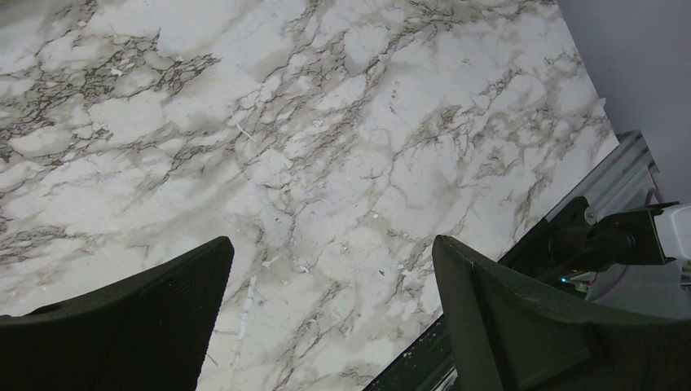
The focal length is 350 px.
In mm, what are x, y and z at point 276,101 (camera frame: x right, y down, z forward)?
(-76, -104, 373)

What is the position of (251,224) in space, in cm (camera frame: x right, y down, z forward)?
(-9.7, 2.4, 35.2)

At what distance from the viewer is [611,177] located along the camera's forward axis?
0.602 metres

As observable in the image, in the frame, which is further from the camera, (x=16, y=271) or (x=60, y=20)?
(x=60, y=20)

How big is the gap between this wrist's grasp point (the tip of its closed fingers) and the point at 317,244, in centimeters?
23.2

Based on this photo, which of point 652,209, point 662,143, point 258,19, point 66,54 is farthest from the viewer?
point 662,143

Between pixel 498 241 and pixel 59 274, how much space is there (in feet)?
1.592

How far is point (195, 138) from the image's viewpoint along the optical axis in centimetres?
33.7

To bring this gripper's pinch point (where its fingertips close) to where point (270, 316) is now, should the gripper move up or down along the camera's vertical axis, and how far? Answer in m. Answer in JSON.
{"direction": "down", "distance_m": 0.098}

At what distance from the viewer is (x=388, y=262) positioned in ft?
1.350

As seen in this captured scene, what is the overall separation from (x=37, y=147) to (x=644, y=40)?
0.802 meters

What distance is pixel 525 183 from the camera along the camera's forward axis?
0.517 m

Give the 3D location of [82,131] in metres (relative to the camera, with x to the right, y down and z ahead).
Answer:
(-0.228, -0.059, 0.300)

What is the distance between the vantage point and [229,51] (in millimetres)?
357

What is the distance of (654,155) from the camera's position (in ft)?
2.099

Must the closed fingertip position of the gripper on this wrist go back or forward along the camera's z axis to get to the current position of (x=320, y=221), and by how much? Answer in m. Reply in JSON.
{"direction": "forward", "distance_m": 0.232}

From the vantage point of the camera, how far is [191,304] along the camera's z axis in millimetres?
109

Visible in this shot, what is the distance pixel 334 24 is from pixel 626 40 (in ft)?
1.647

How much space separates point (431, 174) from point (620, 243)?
9.23 inches

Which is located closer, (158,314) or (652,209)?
(158,314)

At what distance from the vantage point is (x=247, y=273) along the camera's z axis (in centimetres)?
34.6

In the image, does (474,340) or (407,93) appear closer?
(474,340)

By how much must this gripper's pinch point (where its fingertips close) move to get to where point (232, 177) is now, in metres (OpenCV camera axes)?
(-0.107, -0.041, 0.199)

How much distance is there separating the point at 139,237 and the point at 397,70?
0.339 m

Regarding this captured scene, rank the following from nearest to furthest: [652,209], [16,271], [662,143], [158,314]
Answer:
[158,314]
[16,271]
[652,209]
[662,143]

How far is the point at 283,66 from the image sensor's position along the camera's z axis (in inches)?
14.94

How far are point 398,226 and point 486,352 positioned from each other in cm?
32.5
